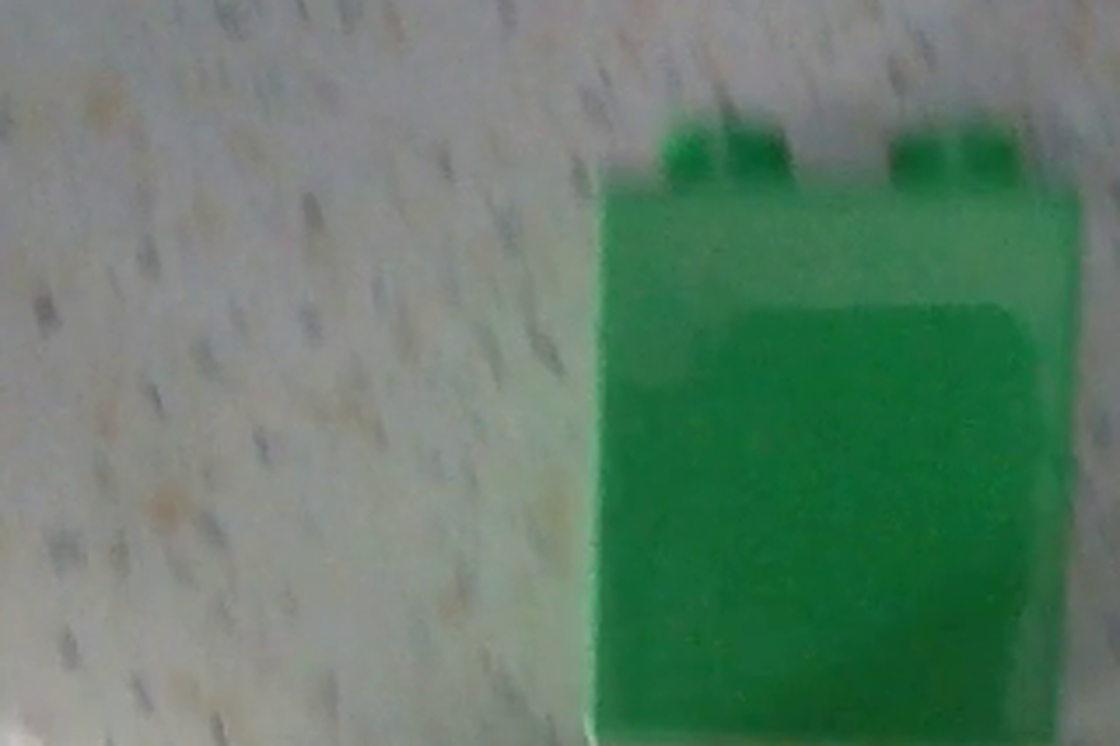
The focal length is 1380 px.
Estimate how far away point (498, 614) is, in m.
0.108
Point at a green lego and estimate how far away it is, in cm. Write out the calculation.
Pixel: (834, 471)
Edge pixels: (595, 435), (1071, 443)
Size in the image = sqrt((1071 - 595)**2 + (443 - 435)**2) = 476 px
Physical size ~ 3.1 cm
Distance from the camera = focal length * physical size / size in the image = 1380 * 3.1 / 476 = 9.0 cm
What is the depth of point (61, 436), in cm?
11.0
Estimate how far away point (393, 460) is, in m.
0.108
